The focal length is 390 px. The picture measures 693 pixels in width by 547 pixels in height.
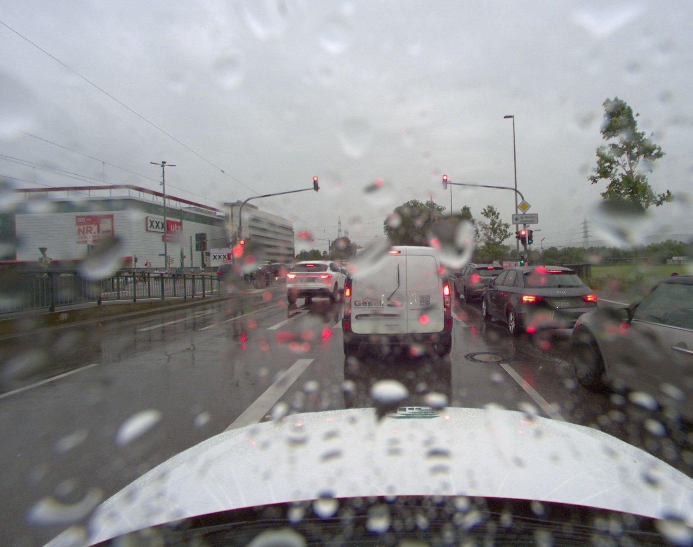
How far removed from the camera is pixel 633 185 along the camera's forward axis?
46.7 ft

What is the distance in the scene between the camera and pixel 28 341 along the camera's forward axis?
8957 mm

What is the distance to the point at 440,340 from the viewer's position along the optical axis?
572cm

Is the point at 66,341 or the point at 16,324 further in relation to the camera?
the point at 66,341

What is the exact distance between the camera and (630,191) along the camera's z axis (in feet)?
47.8

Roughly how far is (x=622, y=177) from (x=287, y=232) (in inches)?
572

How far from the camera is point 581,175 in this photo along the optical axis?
19833mm

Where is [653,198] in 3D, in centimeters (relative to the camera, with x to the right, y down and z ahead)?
(1307, -311, 1452)

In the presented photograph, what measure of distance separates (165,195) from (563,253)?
45.7 m

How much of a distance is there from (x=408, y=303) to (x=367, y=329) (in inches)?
28.7

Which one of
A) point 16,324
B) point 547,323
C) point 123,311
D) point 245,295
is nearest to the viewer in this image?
point 547,323

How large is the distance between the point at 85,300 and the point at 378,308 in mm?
9174

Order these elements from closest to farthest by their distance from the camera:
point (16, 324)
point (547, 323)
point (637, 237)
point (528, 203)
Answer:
1. point (547, 323)
2. point (16, 324)
3. point (637, 237)
4. point (528, 203)

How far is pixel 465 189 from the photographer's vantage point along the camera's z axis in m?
22.6

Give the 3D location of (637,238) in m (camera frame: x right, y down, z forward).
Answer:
(12.42, -1.43, 14.70)

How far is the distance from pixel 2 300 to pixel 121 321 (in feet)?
8.93

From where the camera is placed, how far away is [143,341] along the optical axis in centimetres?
1367

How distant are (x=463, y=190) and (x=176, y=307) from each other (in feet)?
54.0

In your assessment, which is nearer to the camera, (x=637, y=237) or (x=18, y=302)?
(x=18, y=302)

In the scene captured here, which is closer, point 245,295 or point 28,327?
point 28,327

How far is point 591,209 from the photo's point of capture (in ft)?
65.0

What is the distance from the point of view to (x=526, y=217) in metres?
21.5

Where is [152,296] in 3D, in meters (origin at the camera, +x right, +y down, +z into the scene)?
(-6.39, 0.76, 14.30)
